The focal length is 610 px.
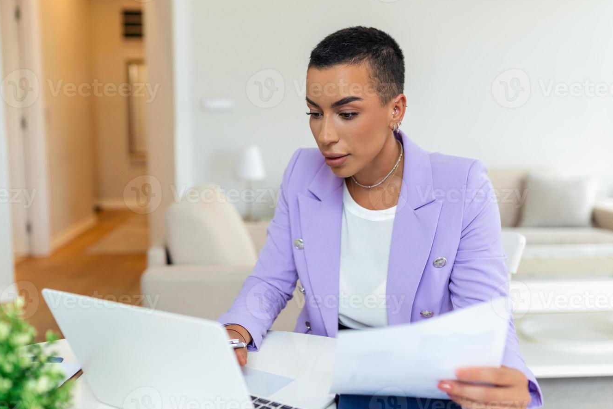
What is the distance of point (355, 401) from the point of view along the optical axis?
0.95 metres

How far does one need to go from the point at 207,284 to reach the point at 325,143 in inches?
48.8

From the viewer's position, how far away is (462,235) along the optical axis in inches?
51.2

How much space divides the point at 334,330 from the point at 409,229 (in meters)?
0.29

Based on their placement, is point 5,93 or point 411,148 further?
point 5,93

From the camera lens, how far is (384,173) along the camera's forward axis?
4.82ft

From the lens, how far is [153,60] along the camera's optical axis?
5.08 meters

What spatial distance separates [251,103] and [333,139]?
337 centimetres

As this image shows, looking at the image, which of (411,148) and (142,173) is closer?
(411,148)

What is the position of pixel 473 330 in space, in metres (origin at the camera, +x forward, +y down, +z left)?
(0.74, 0.15, -0.20)

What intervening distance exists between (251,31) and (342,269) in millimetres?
3398

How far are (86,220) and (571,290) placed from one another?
18.6 ft

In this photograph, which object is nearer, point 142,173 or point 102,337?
point 102,337

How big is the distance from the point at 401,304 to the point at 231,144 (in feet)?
11.1

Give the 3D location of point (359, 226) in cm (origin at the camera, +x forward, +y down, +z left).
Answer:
(143, 5, -13)

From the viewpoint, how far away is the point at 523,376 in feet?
2.95

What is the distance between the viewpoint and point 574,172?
4.86m

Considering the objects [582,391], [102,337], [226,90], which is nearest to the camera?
[102,337]

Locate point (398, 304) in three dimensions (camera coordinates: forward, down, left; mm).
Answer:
(1340, 220, -202)

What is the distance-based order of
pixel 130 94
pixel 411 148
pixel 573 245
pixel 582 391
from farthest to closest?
pixel 130 94
pixel 573 245
pixel 582 391
pixel 411 148

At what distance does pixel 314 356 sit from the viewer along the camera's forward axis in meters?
1.17

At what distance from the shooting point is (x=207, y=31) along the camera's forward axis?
14.6 feet

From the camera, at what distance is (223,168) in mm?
4591
